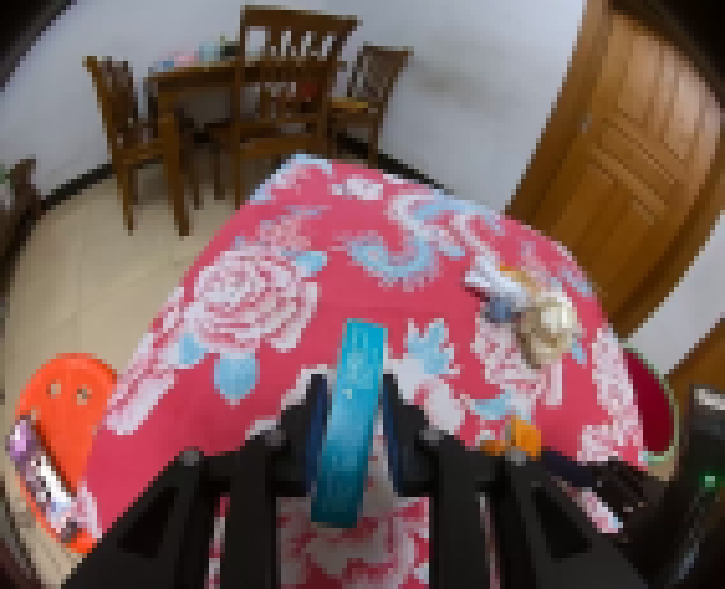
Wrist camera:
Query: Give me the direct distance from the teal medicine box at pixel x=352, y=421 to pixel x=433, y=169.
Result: Looks like 1.75 m.
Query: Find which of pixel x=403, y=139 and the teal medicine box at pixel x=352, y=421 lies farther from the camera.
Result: Pixel x=403, y=139 is further.
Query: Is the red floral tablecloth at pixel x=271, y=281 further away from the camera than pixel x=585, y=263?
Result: no
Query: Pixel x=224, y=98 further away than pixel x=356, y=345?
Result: yes
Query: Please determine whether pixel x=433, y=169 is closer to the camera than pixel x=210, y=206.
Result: no
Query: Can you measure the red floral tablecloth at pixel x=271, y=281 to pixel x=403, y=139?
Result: My estimate is 1.75 m.
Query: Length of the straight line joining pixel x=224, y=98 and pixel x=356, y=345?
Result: My estimate is 2.36 m.
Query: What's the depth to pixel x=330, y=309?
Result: I'd estimate 0.22 m.
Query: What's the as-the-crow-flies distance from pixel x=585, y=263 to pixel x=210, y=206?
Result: Looks like 2.08 m.
